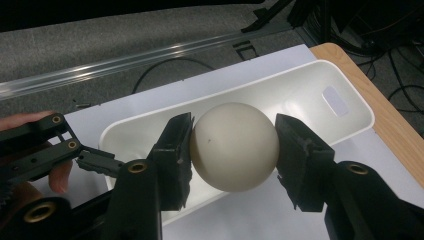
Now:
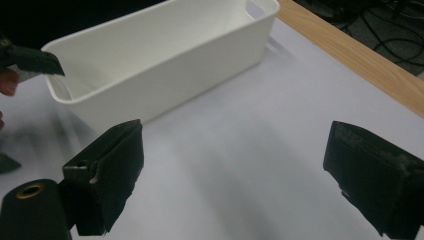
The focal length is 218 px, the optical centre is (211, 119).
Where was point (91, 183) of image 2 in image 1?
on the gripper
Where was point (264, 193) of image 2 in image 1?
out of view
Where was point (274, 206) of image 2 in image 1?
out of view
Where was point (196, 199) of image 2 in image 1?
out of view
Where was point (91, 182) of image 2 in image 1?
on the gripper
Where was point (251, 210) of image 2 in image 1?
out of view
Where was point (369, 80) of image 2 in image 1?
out of view
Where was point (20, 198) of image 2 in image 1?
on the gripper
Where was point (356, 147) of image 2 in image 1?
on the gripper
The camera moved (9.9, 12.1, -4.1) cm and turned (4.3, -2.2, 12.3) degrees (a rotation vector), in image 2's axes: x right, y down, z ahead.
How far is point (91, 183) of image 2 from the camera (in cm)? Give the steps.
In image 1: it moves with the camera, so can't triangulate
Depth by eye ~ 5.9 cm
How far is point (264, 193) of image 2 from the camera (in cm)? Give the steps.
In image 1: out of view, so can't triangulate
Depth by eye ~ 24.7 cm
